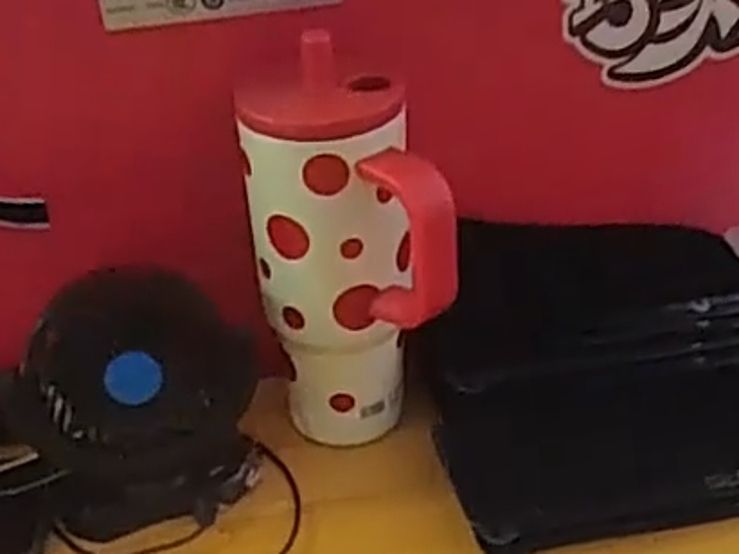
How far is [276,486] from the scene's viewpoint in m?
0.58

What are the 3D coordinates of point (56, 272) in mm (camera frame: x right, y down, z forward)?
(-174, -3, 581)

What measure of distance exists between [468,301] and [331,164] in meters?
0.28

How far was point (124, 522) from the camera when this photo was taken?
0.57 metres

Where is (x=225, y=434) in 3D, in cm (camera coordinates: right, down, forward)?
(-8.0, 8.8, 58.1)

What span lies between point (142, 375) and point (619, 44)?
0.32 m

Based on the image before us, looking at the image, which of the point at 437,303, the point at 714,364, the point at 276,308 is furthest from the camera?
the point at 714,364

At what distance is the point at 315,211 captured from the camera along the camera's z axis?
518 millimetres

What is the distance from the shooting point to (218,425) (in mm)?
579

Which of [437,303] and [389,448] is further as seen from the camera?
[389,448]

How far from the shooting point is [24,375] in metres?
0.52

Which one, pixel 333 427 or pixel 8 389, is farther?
pixel 333 427

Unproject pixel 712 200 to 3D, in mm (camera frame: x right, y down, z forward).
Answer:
(228, -51, 680)

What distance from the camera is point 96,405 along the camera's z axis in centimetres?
55.5

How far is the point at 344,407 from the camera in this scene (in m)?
0.59

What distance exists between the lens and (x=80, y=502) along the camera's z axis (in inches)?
22.34

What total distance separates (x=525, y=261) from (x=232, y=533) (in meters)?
0.30

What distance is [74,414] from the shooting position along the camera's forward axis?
0.55 meters

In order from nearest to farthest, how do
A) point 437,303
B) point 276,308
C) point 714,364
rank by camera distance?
1. point 437,303
2. point 276,308
3. point 714,364

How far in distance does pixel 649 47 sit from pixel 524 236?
18.5 cm

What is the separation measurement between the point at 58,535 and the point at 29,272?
145 millimetres

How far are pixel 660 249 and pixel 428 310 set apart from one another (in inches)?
9.96
